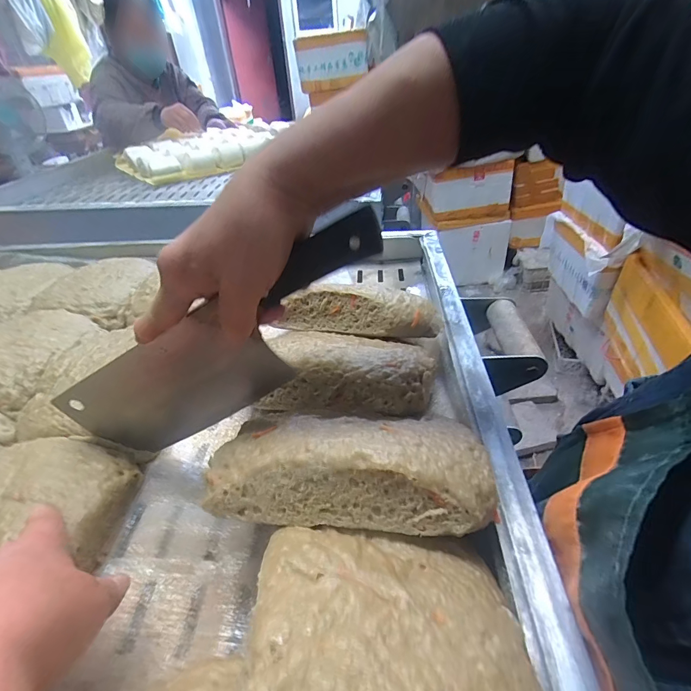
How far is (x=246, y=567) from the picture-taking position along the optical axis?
0.869 ft

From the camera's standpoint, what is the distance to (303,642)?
0.500ft

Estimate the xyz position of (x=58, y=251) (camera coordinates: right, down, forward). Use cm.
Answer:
(-49.3, -16.1, 66.0)

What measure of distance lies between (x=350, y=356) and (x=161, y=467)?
0.190 metres

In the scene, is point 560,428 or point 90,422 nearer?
point 90,422

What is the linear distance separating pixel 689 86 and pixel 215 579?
0.380 m

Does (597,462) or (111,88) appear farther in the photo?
(111,88)

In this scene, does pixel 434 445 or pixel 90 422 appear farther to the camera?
pixel 90 422

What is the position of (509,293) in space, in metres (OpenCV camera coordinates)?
(1.096, -0.351, 2.574)

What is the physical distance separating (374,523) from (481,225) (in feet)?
8.268

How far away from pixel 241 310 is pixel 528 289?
8.439 feet

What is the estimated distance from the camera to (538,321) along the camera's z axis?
2283 millimetres

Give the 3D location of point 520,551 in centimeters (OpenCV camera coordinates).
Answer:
(10.1, 11.9, 22.2)

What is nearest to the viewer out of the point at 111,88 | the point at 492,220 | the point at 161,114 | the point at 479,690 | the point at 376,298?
the point at 479,690

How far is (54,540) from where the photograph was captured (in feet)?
0.657

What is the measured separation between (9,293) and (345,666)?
641mm

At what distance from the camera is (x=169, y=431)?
32.9cm

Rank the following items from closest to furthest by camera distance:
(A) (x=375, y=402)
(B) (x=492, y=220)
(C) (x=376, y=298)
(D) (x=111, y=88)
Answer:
(A) (x=375, y=402) → (C) (x=376, y=298) → (D) (x=111, y=88) → (B) (x=492, y=220)

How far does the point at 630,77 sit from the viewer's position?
194mm

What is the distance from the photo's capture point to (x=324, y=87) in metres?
2.479

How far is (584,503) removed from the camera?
20.4 centimetres

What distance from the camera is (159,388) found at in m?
0.303

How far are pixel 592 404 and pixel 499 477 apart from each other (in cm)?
178.8
